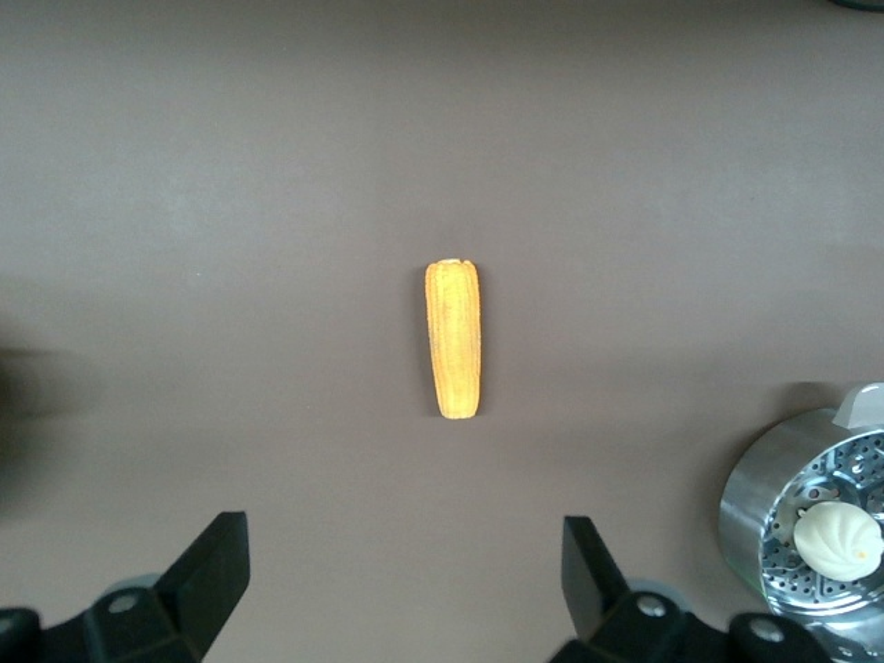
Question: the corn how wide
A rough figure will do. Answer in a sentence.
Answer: I'd estimate 5 centimetres.

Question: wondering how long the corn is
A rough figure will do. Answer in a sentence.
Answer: It's 16 centimetres long.

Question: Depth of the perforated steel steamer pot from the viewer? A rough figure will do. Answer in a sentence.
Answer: I'd estimate 50 centimetres.

